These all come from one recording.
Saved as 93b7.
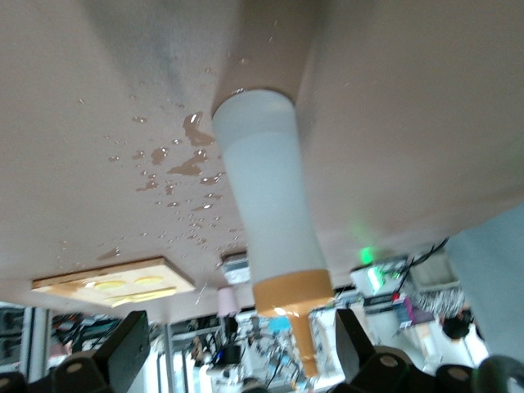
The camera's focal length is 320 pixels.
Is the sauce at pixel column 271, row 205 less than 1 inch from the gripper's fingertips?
nope

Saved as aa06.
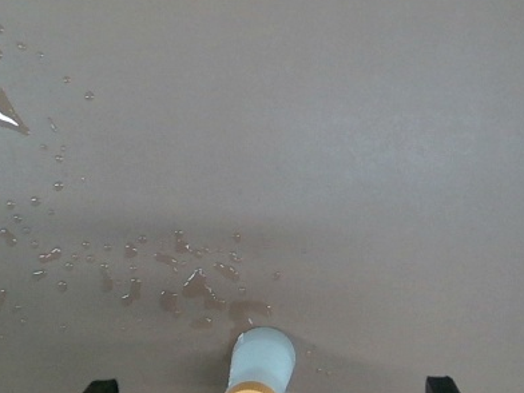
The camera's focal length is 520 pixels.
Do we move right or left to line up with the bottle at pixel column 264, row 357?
left

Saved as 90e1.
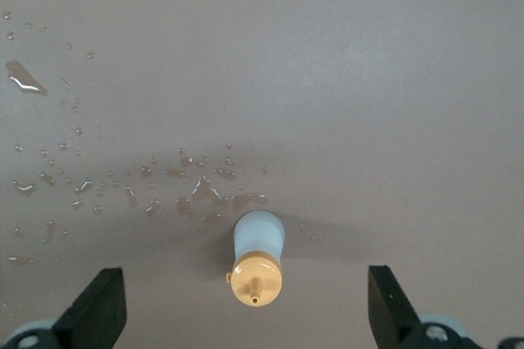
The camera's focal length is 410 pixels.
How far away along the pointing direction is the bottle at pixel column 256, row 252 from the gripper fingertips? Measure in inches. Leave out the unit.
10.5

